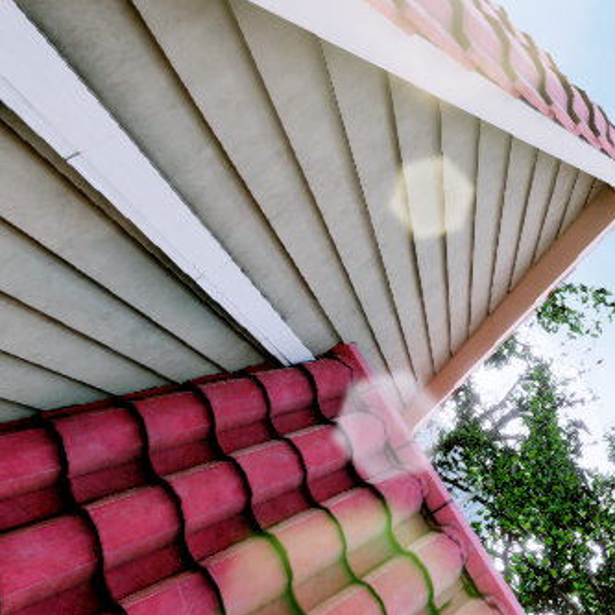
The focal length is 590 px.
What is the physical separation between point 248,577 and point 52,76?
2537 millimetres

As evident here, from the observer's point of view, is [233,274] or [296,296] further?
[296,296]

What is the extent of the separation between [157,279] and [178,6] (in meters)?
1.38

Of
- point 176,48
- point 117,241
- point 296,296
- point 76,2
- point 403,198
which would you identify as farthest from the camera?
point 296,296

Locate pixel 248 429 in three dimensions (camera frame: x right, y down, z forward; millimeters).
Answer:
(-339, 774, 3942)

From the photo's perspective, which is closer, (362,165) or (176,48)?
(176,48)

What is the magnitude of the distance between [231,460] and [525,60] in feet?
8.99

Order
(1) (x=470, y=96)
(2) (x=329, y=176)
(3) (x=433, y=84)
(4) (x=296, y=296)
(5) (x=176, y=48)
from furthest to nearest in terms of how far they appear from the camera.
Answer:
(4) (x=296, y=296), (2) (x=329, y=176), (1) (x=470, y=96), (3) (x=433, y=84), (5) (x=176, y=48)

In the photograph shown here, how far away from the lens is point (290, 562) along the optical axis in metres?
3.37

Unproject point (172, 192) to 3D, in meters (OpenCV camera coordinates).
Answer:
(-0.49, -0.45, 2.41)

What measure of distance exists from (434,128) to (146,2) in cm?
161

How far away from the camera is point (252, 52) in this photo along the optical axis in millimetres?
2080

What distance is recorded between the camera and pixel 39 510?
3139mm

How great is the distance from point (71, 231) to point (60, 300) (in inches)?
16.6

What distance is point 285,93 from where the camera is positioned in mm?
2304

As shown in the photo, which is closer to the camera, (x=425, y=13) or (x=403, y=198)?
(x=425, y=13)

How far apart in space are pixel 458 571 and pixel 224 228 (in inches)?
110

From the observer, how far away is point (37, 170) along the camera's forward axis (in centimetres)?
215

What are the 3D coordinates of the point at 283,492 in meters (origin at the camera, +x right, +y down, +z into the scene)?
(-0.11, 1.13, 3.74)

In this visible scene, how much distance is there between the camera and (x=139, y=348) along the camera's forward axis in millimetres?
3363

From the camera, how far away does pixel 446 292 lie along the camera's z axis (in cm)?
504

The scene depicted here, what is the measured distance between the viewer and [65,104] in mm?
1899

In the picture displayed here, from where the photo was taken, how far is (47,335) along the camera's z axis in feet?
9.54
